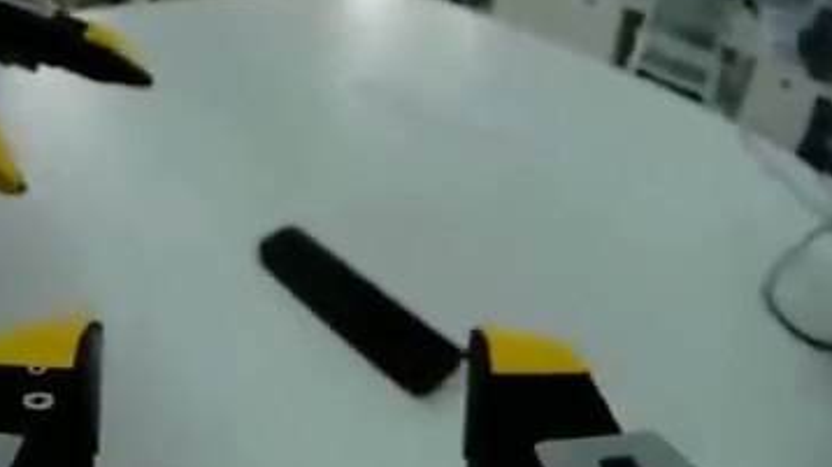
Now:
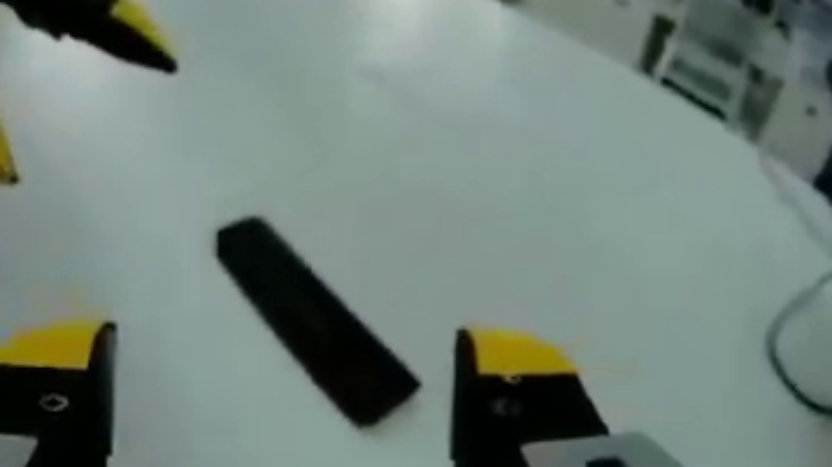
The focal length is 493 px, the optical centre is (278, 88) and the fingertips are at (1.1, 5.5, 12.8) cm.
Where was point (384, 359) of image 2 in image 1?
[430, 337]
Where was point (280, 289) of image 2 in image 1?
[319, 285]
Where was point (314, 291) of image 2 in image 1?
[353, 285]
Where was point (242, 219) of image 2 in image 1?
[281, 229]
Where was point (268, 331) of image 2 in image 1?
[316, 321]
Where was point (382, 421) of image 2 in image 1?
[434, 392]
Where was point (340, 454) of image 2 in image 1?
[389, 429]
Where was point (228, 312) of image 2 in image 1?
[278, 311]
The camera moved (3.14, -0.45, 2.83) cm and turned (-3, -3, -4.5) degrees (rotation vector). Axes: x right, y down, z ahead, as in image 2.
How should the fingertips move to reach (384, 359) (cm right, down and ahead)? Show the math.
Match in image 1: (430, 337)
Lens distortion: too large to triangulate
Depth ≈ 21.8 cm
Right of the camera ≈ 5.4 cm
Down from the camera ≈ 13.7 cm
From the fingertips = (right, down, depth) − fingertips = (5.4, 13.7, 21.8) − (1.1, 5.5, 12.8) = (4.3, 8.2, 9.0) cm
Would closing now pinch that exact spot? no
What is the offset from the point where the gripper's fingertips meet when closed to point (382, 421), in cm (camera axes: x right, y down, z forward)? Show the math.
Match in image 1: (434, 392)
Lens distortion: too large to triangulate
Depth ≈ 19.7 cm
Right of the camera ≈ 5.1 cm
Down from the camera ≈ 16.2 cm
From the fingertips = (right, down, depth) − fingertips = (5.1, 16.2, 19.7) − (1.1, 5.5, 12.8) = (4.0, 10.7, 6.9) cm
Would closing now pinch that exact spot? no
